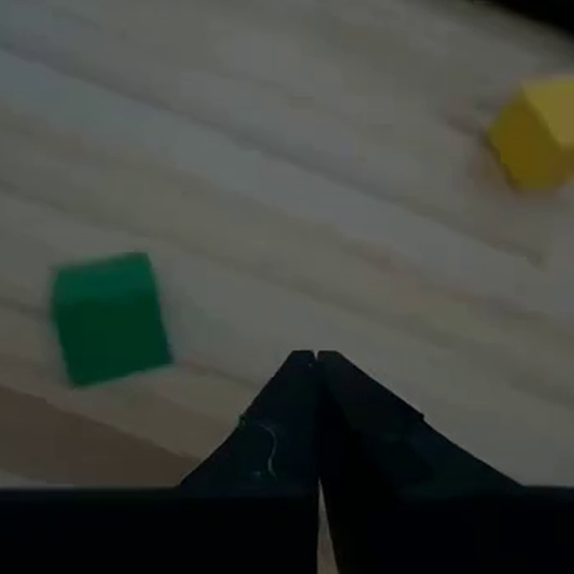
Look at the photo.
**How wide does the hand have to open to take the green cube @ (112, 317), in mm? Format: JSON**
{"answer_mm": 32}

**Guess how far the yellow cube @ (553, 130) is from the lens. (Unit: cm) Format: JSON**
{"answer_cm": 19.5}

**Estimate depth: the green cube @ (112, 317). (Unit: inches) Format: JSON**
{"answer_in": 6.4}

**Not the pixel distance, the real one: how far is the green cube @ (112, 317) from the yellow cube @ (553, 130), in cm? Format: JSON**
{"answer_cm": 16.7}

